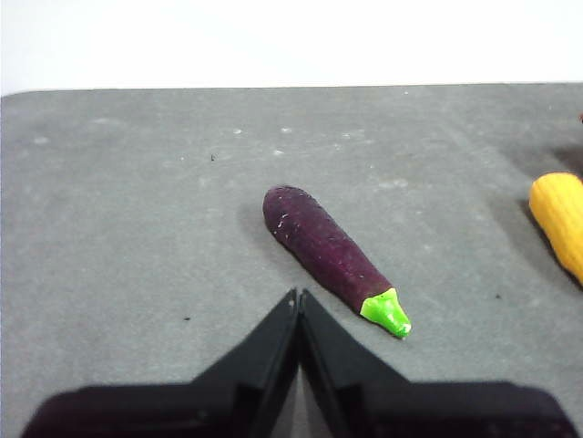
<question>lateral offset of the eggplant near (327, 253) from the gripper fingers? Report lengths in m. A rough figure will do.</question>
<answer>About 0.02 metres right.</answer>
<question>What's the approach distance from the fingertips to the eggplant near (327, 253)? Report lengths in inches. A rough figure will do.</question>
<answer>The eggplant near (327, 253) is 6 inches ahead.</answer>
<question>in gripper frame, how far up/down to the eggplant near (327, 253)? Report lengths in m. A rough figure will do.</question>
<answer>Move 0.05 metres down.</answer>
